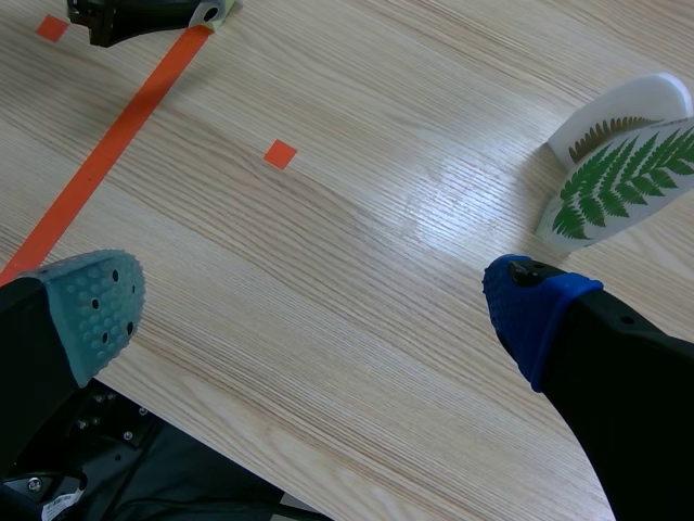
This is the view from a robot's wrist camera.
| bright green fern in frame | Yes. |
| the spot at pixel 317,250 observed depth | 0.323 meters. |
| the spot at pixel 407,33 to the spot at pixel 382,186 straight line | 0.143 meters. |
